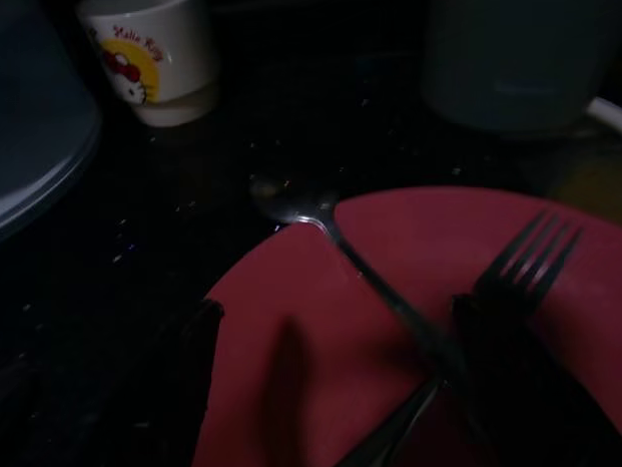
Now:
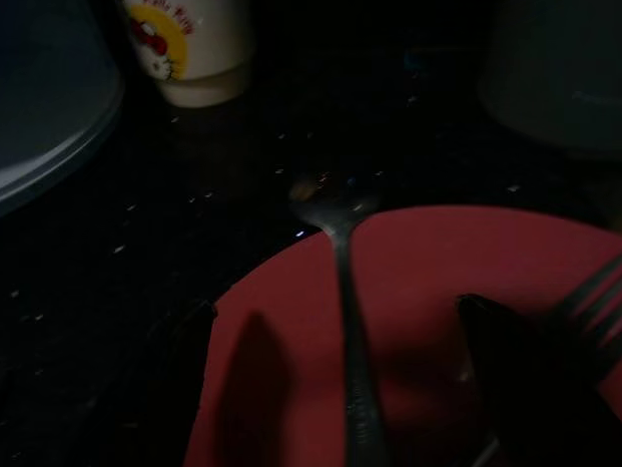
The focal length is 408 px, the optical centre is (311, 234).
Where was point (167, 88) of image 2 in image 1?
[143, 111]
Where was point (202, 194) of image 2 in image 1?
[186, 203]
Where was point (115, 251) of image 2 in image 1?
[114, 260]
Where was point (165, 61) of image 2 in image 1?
[140, 87]
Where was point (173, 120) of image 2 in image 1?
[151, 140]
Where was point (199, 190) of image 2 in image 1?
[183, 200]
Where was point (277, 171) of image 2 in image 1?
[251, 177]
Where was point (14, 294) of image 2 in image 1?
[26, 307]
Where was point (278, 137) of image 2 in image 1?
[250, 147]
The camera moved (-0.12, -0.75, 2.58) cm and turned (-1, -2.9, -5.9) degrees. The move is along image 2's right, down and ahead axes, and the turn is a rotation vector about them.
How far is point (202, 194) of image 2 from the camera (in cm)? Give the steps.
In image 1: (186, 203)
Lens distortion: small
Without the rotation = (186, 203) rotated by (1, 2.9, 5.9) degrees = (212, 185)
Shift in x = 212 - 202 = 10 px
Pixels from centre = 212 - 311 = -99 px
Depth = (focal length * move right - pixels from centre * move ahead) / shift = (408 * (-0.12) - (-99) * 2.58) / 10 = (-48.96 - (-255.42)) / 10 = 206.46 / 10 = 20.6 cm
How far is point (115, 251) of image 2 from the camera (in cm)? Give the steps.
In image 1: (114, 260)
Lens distortion: small
Without the rotation = (114, 260) rotated by (1, 2.9, 5.9) degrees = (138, 233)
Shift in x = 138 - 115 = 23 px
Pixels from centre = 138 - 311 = -173 px
Depth = (focal length * move right - pixels from centre * move ahead) / shift = (408 * (-0.12) - (-173) * 2.58) / 23 = (-48.96 - (-446.34)) / 23 = 397.38 / 23 = 17.3 cm
